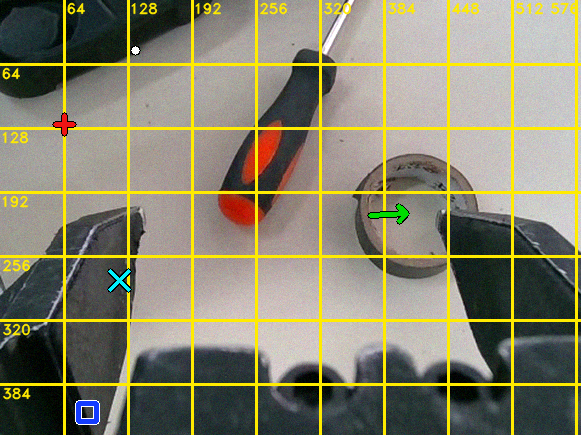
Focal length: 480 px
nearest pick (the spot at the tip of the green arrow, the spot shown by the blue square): The spot shown by the blue square.
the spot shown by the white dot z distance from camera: 24.7 cm.
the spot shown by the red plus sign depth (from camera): 23.4 cm.
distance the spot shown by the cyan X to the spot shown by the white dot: 19.8 cm.
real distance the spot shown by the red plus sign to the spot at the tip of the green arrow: 17.1 cm.
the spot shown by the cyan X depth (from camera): 8.4 cm.
